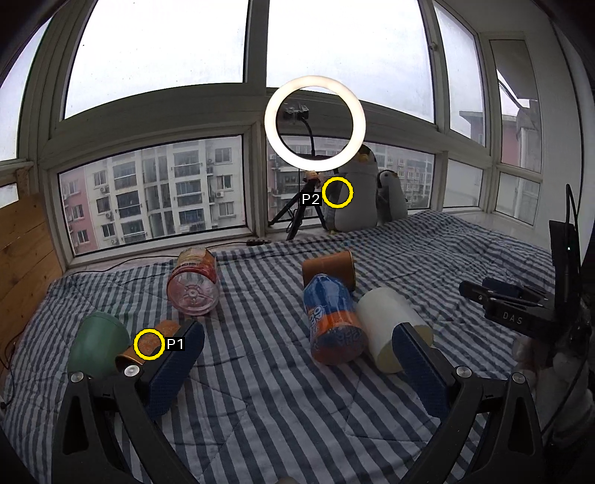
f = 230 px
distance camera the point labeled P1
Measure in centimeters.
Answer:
18.9 centimetres.
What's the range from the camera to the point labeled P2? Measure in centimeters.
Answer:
69.5 centimetres.
